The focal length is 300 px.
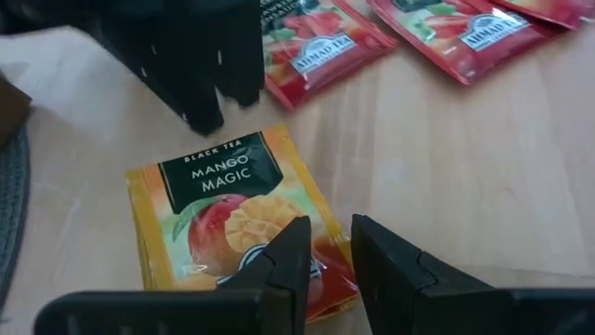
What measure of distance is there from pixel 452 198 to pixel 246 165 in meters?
0.067

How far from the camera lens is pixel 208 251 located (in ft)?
0.302

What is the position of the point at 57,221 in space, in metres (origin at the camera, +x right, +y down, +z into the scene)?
(-0.092, 0.019, 0.112)

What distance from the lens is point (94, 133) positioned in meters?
0.126

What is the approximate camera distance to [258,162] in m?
0.103

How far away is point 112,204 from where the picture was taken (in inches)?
4.37

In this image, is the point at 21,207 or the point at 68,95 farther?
the point at 68,95

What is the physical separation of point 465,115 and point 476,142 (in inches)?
0.43

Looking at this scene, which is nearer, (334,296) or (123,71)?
(334,296)

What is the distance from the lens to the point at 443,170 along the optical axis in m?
0.096

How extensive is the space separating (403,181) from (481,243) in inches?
1.08

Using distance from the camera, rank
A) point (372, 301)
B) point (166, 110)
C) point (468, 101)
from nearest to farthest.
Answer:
point (372, 301) → point (468, 101) → point (166, 110)

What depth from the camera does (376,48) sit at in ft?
0.381

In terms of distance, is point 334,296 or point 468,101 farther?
point 468,101

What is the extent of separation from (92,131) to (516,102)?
164mm

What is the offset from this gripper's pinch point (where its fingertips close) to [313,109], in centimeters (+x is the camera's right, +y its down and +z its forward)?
(-0.5, -4.2, 0.2)

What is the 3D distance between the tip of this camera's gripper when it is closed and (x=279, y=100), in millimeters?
49

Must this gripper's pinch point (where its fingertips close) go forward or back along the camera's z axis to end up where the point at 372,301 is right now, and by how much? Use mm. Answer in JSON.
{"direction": "back", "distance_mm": 26}

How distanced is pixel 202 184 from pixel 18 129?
0.101m

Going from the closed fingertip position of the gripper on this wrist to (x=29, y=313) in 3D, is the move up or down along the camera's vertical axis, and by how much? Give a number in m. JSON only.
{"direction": "down", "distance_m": 0.030}

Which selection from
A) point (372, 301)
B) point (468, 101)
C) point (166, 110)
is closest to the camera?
point (372, 301)

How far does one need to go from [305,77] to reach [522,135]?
0.076 m

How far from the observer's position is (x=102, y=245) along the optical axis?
10.6cm

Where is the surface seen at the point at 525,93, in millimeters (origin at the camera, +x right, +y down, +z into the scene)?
(79, -27, 104)

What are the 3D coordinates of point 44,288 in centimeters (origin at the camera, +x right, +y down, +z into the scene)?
(-9.0, 4.2, 10.5)

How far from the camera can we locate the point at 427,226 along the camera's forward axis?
89 mm

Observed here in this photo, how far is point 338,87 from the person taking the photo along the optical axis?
0.113 metres
